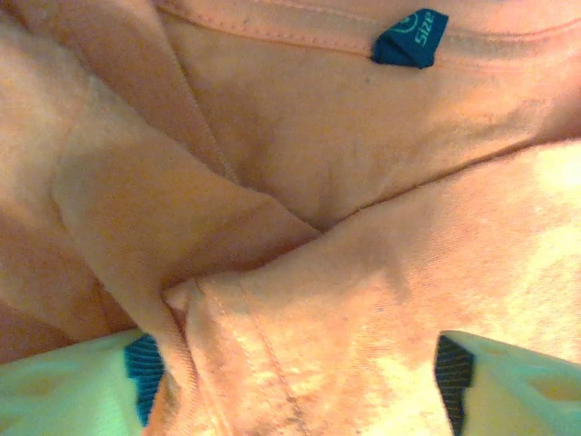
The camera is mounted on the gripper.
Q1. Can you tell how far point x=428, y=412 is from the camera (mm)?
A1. 130mm

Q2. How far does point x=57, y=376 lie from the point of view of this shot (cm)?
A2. 6.8cm

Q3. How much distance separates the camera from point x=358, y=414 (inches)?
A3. 4.6in

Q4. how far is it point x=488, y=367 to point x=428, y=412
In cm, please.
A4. 7.4cm

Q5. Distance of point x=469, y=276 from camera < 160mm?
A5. yes

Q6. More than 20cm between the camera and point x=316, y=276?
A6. no

